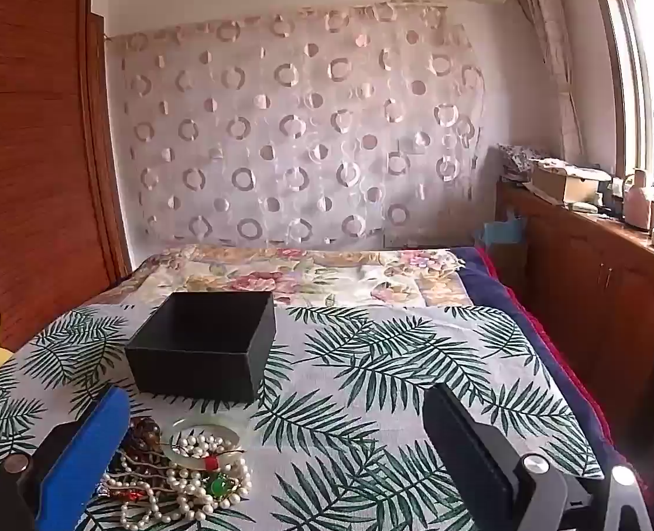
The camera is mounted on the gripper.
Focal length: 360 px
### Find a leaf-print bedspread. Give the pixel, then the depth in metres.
(396, 390), 0.33m

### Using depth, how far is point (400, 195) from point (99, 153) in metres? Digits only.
1.68

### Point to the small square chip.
Not visible

